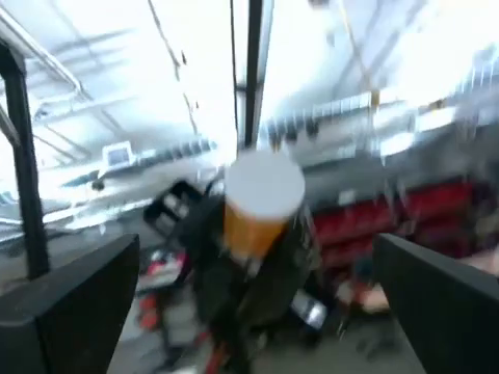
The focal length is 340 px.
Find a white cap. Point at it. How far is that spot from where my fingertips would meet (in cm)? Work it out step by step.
Where the fingertips would meet: at (256, 246), depth ≈ 10.9 cm
White cap: at (265, 181), depth ≈ 18.9 cm
Forward = object depth − fingertip depth = 18.9 − 10.9 = 8.0 cm
Right of the fingertips ≈ 1.3 cm
Down from the fingertips ≈ -2.3 cm
Straight-line distance = √(forward² + right² + down²) = √(8.0² + 1.3² + (-2.3)²) = 8.4 cm
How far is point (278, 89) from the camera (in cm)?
369.0
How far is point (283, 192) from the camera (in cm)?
18.5
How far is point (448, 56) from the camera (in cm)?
353.4
